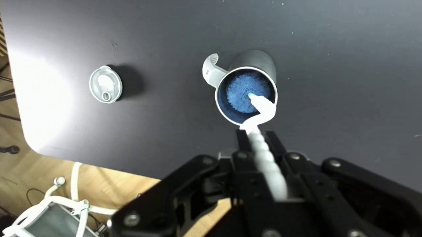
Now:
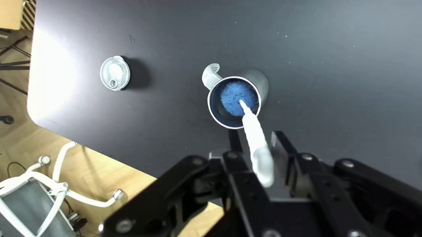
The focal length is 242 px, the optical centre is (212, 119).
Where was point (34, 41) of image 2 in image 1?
[11, 66]
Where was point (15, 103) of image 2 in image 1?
[16, 132]
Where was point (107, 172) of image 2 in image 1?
[123, 180]
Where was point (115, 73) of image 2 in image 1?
[106, 84]
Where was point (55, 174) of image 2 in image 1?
[73, 193]
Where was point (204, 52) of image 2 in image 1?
[195, 42]
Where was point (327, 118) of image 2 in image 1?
[345, 85]
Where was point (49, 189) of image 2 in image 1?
[71, 209]
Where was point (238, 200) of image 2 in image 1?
on the gripper
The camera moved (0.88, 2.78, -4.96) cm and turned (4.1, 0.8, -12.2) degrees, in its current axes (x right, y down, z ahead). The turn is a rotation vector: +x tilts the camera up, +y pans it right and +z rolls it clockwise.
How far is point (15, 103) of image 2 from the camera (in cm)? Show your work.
In image 1: (16, 132)
Lens distortion: small
Without the rotation = (16, 132) rotated by (-4.1, -0.8, 12.2) degrees = (10, 107)
Parallax in x = 10 - 15 = -5 px, too small to triangulate
Estimated depth ≈ 173.6 cm
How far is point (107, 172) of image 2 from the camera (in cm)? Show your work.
In image 1: (123, 180)
Lens distortion: small
Without the rotation = (123, 180) rotated by (-4.1, -0.8, 12.2) degrees = (104, 178)
Parallax in y = 178 - 172 = 6 px, too small to triangulate
Estimated depth ≈ 168.2 cm
